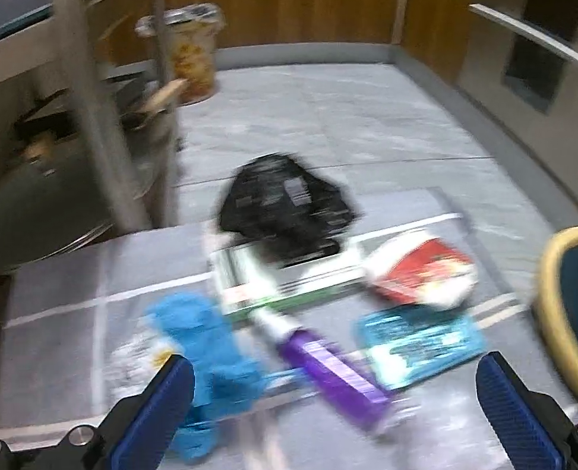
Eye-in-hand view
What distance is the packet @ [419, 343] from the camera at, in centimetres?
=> Estimated at 26.9 cm.
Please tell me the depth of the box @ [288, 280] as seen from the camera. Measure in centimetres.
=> The box @ [288, 280] sits about 30.6 cm away.
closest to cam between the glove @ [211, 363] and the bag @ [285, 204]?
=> That would be the glove.
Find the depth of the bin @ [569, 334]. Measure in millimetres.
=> 235 mm, roughly.
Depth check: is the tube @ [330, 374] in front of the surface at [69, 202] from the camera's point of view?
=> Yes
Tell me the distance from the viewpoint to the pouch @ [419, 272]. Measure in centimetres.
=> Approximately 28.9 cm.
